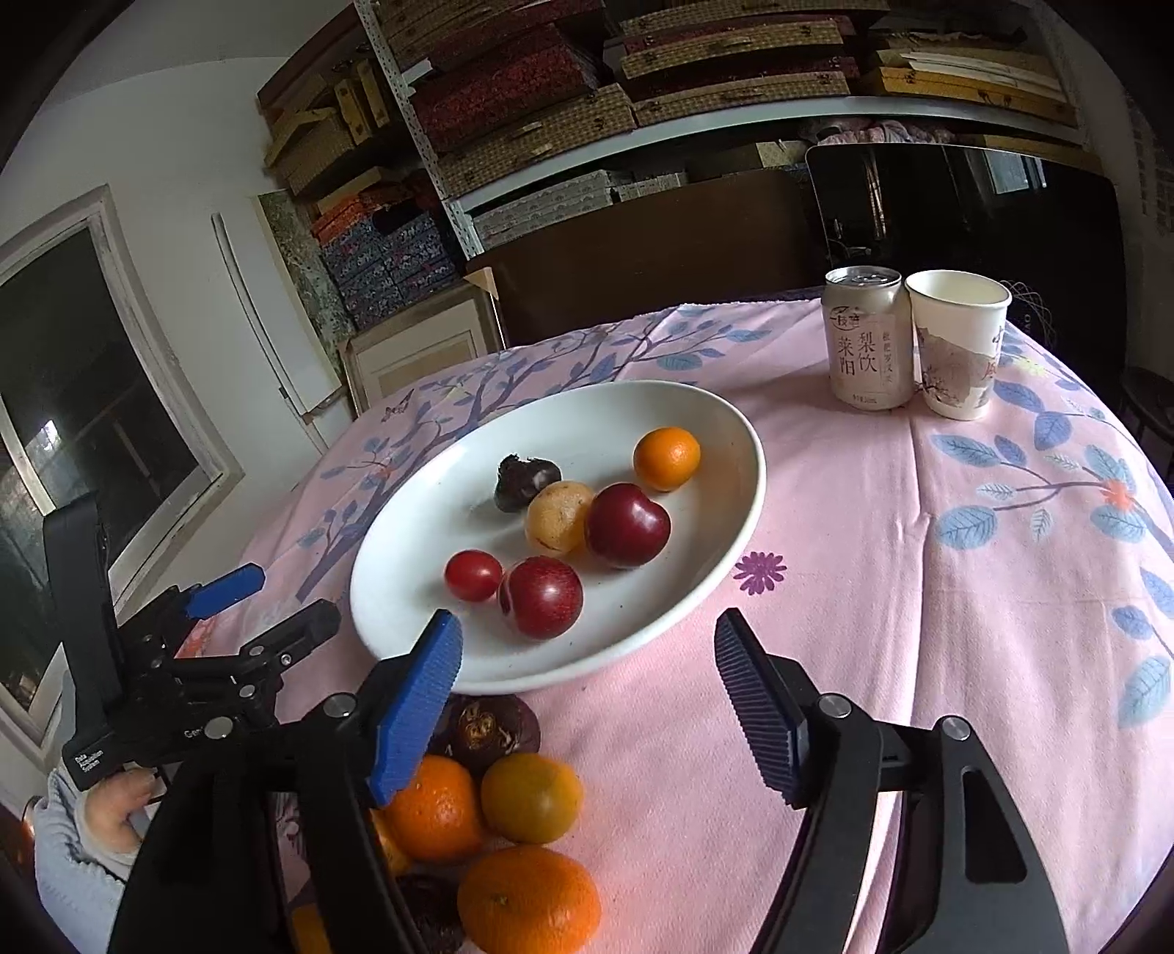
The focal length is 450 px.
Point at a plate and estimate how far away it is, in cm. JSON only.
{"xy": [442, 511], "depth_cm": 32.5}
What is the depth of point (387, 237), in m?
1.191
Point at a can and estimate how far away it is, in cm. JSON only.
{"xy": [866, 299], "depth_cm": 21.9}
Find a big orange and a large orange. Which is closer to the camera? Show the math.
Big orange: pixel (666, 459), depth ~ 24.7 cm
Large orange: pixel (434, 816), depth ~ 12.4 cm
Compare the depths: 12.4 < 24.7
Closer to the camera: large orange
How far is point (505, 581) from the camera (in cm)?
20.0
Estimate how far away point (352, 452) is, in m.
0.546
